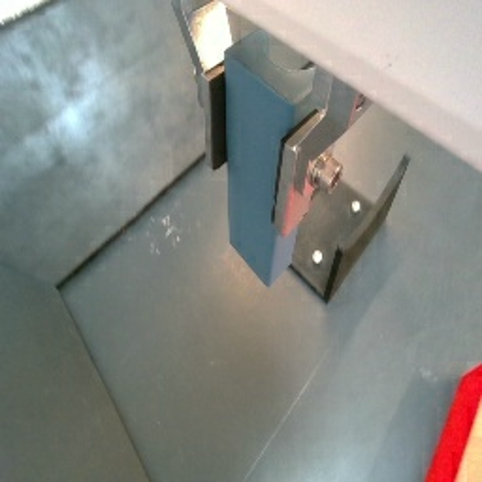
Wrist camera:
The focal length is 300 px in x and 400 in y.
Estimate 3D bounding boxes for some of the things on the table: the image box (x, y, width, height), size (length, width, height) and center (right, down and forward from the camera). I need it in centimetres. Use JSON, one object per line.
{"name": "black metal bracket", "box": [292, 156, 117, 145], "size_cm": [12.0, 7.8, 7.2], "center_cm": [10.6, -2.2, 32.3]}

